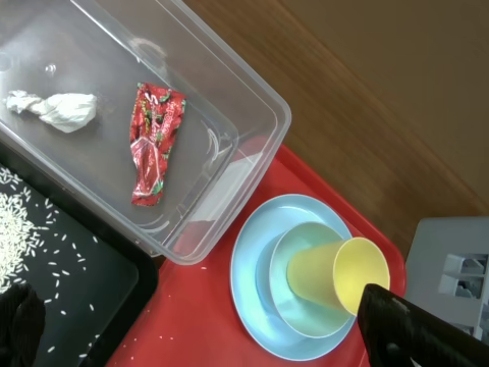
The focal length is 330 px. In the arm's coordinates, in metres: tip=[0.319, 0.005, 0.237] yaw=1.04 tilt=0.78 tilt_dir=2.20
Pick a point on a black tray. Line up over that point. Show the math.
Black tray: pixel (115, 284)
Where the gripper would land: (103, 275)
Gap right in the image ≈ 0.012 m
Gap up in the image ≈ -0.008 m
Image right, in the arm's axes = (cos(yaw), sin(yaw)) = (cos(1.04), sin(1.04)) = (0.506, 0.862)
Image up, in the arm's axes = (-sin(yaw), cos(yaw)) = (-0.862, 0.506)
Move = gap right · image right + gap up · image up = 0.012 · (0.506, 0.862) + (-0.008) · (-0.862, 0.506) = (0.013, 0.006) m
Target = tip + move = (0.319, 0.005) + (0.013, 0.006) = (0.332, 0.011) m
Distance to move = √(0.013² + 0.006²) = 0.014 m
Already lined up (within 0.02 m)? 0.014 < 0.02, so yes
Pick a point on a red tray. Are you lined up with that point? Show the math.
Red tray: pixel (187, 331)
Where the gripper would land: (103, 275)
Gap right in the image ≈ 0.087 m
Gap up in the image ≈ -0.056 m
Image right, in the arm's axes = (cos(yaw), sin(yaw)) = (cos(1.04), sin(1.04)) = (0.506, 0.862)
Image up, in the arm's axes = (-sin(yaw), cos(yaw)) = (-0.862, 0.506)
Move = gap right · image right + gap up · image up = 0.087 · (0.506, 0.862) + (-0.056) · (-0.862, 0.506) = (0.092, 0.047) m
Target = tip + move = (0.319, 0.005) + (0.092, 0.047) = (0.411, 0.052) m
Distance to move = √(0.092² + 0.047²) = 0.103 m
Lined up (within 0.02 m)? 0.103 ≥ 0.02, so no
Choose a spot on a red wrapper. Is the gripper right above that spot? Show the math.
Red wrapper: pixel (158, 110)
Where the gripper would land: (103, 275)
Gap right in the image ≈ 0.042 m
Gap up in the image ≈ 0.174 m
Image right, in the arm's axes = (cos(yaw), sin(yaw)) = (cos(1.04), sin(1.04)) = (0.506, 0.862)
Image up, in the arm's axes = (-sin(yaw), cos(yaw)) = (-0.862, 0.506)
Move = gap right · image right + gap up · image up = 0.042 · (0.506, 0.862) + 0.174 · (-0.862, 0.506) = (-0.129, 0.124) m
Target = tip + move = (0.319, 0.005) + (-0.129, 0.124) = (0.190, 0.129) m
Distance to move = √((-0.129)² + 0.124²) = 0.179 m
Lined up (within 0.02 m)? 0.179 ≥ 0.02, so no
